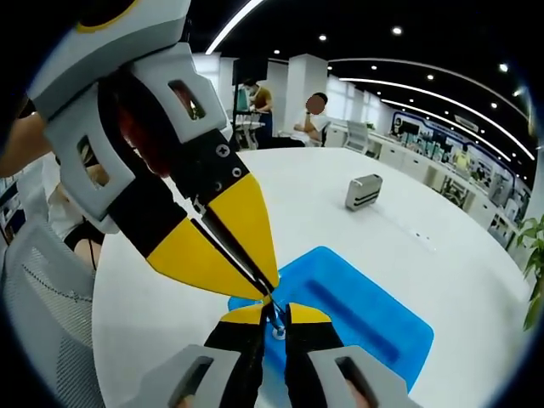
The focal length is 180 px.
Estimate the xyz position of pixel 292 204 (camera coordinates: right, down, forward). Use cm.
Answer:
(3.8, -2.4, 37.3)

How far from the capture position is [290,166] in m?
0.59

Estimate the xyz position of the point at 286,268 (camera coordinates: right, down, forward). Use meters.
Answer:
(0.012, 0.050, 0.166)

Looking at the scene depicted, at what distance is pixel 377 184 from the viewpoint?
0.37 meters

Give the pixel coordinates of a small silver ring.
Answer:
(278, 330)

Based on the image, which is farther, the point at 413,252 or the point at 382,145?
the point at 382,145

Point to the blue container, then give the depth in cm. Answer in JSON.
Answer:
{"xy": [365, 318], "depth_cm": 15.6}

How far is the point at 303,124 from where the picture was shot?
191.0 centimetres

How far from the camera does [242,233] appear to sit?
2.61 inches

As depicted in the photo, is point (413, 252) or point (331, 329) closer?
point (331, 329)

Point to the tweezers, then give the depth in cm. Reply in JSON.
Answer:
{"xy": [234, 250], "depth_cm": 7.3}

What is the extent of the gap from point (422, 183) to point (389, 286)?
2.27m

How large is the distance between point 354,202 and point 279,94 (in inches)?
172.67

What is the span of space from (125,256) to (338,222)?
1.263 feet

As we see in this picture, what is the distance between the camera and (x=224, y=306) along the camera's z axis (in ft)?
0.58

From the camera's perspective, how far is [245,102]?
1.56 m

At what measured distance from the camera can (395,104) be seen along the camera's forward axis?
160.26 inches

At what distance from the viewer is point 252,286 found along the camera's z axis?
0.07 metres

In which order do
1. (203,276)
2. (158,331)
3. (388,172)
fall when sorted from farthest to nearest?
(388,172)
(158,331)
(203,276)

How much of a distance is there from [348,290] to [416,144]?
5.02 meters
